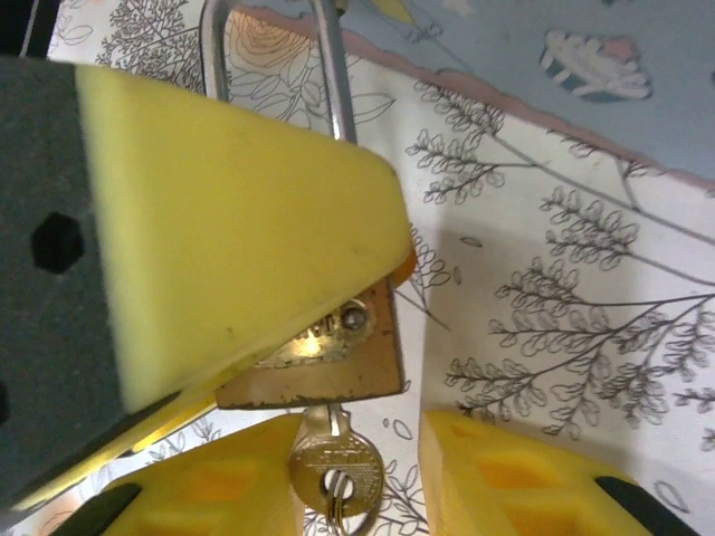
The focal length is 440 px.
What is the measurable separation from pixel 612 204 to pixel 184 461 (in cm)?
9.1

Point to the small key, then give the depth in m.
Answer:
(334, 466), 0.071 m

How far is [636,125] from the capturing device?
0.085 metres

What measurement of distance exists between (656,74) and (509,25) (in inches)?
1.31

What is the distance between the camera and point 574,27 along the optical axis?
0.306 feet

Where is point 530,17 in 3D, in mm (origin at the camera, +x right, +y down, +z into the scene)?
(38, -57, 98)

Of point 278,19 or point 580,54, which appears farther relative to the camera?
point 278,19

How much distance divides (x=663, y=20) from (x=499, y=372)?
3.05 inches

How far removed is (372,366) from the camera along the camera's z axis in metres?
0.062

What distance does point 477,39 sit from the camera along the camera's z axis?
0.103 meters

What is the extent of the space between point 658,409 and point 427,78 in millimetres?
87

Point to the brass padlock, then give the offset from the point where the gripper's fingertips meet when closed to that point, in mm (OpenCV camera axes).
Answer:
(325, 362), offset (-6, -22, -31)

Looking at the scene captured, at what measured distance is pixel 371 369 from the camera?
62 millimetres

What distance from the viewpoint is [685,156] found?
3.19 inches

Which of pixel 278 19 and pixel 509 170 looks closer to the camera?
pixel 509 170

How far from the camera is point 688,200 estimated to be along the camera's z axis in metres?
0.080

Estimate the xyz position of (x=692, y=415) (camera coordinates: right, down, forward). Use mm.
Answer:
(58, 26, 75)

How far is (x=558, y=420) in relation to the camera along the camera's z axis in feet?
0.277

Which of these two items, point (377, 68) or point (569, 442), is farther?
point (377, 68)
